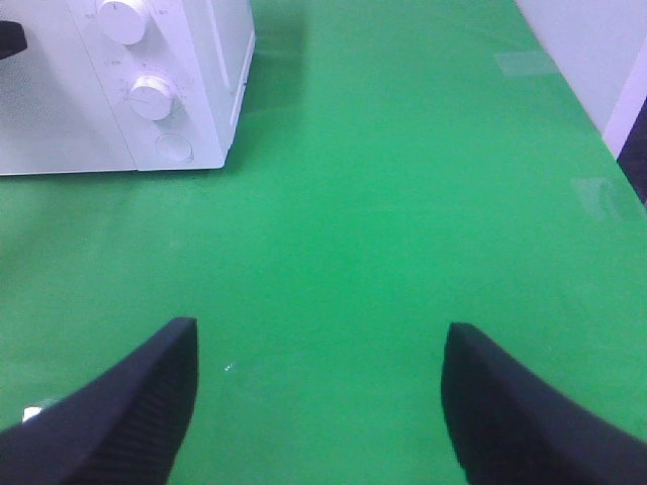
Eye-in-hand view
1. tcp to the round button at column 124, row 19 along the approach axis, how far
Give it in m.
0.325
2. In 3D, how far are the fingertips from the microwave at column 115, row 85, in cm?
41.0
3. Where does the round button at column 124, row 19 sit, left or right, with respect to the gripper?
left
